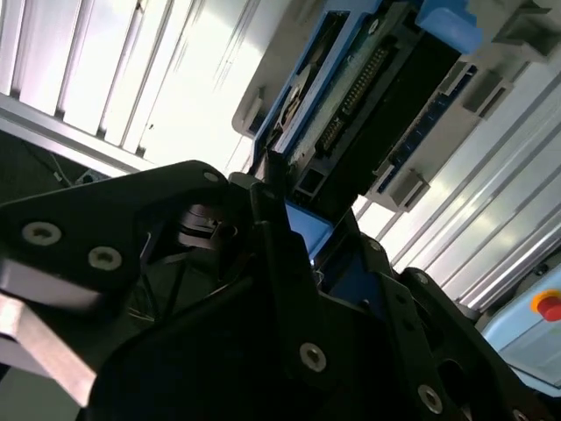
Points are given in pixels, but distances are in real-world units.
Compute the norm of the vector from pixel (117, 323) to pixel (523, 52).
About 34.3 cm, straight-line.

Depth reading at pixel (287, 267)?
Somewhere near 8.3 cm.

Camera distance of pixel (16, 193)?
Close to 128.7 cm.

